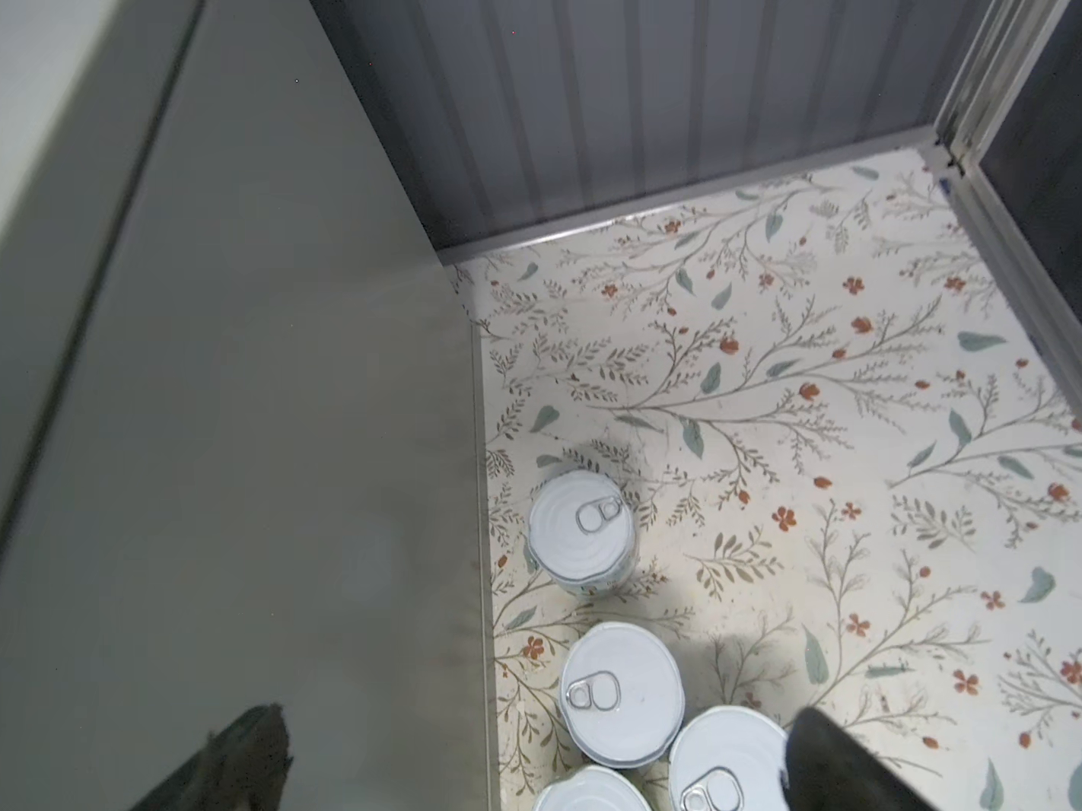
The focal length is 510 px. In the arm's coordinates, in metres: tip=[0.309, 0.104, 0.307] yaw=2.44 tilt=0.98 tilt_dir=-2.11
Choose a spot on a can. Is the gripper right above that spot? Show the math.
Can: at (619, 698)
Spot straight below the gripper: (626, 740)
Offset right in the picture ≈ -0.003 m
Offset up in the picture ≈ 0.020 m
Picture right, in the arm's axes = (cos(yaw), sin(yaw)) = (cos(2.44), sin(2.44)) = (-0.764, 0.645)
Picture up, in the arm's axes = (-sin(yaw), cos(yaw)) = (-0.645, -0.764)
Move = offset right × picture right + offset up × picture up = -0.003 × (-0.764, 0.645) + 0.020 × (-0.645, -0.764) = (-0.011, -0.017) m
New position = tip + move = (0.309, 0.104) + (-0.011, -0.017) = (0.298, 0.087) m
Distance to move = √((-0.011)² + (-0.017)²) = 0.02025 m
Lined up (within 0.02 m)? 0.02025 ≥ 0.02, so no
